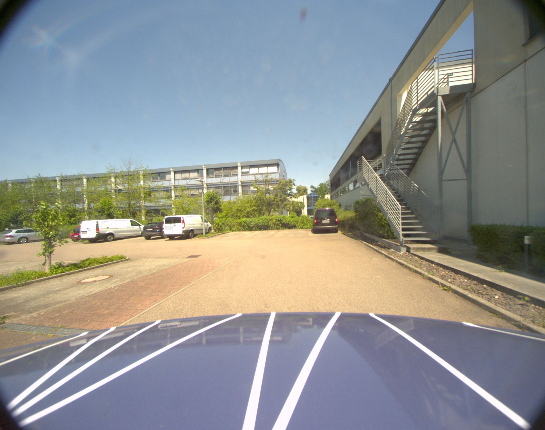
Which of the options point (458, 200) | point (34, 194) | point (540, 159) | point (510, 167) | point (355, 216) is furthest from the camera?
point (34, 194)

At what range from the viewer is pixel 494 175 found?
544 centimetres

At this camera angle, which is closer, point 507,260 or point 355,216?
point 507,260

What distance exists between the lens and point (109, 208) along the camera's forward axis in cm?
1853

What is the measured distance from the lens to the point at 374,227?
28.3 ft

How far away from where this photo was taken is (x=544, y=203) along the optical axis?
4324 mm

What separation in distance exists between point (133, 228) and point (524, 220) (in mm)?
23750

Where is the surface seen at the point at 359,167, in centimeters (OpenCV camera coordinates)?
(497, -288, 1103)

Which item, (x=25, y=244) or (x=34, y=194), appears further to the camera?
(x=34, y=194)

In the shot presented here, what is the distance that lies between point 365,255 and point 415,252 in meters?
1.79

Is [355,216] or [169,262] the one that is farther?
[355,216]

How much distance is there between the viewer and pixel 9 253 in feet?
42.6

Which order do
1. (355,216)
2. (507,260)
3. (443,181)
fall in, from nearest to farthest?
(507,260) < (443,181) < (355,216)

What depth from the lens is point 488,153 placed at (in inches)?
221

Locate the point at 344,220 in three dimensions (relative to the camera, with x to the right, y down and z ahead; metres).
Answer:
(5.10, 0.21, 13.74)

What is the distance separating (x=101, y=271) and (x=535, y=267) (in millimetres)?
11551

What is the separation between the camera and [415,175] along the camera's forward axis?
931 cm

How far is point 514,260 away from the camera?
3.88 meters

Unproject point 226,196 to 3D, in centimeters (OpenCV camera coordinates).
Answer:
(-766, -337, 3134)

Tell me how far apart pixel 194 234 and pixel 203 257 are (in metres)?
7.60

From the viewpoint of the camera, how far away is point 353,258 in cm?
704

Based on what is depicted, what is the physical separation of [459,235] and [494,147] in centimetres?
294

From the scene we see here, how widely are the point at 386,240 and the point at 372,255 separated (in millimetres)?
1253
